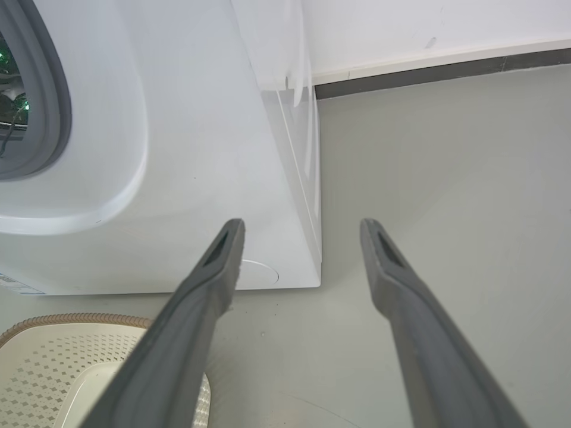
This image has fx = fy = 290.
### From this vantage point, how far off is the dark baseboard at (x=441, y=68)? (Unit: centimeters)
73.4

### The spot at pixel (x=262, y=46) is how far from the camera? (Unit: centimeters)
22.7

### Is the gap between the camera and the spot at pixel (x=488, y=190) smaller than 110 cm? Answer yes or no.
yes

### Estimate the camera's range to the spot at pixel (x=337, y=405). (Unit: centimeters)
39.1

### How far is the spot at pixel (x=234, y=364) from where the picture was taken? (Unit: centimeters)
45.6

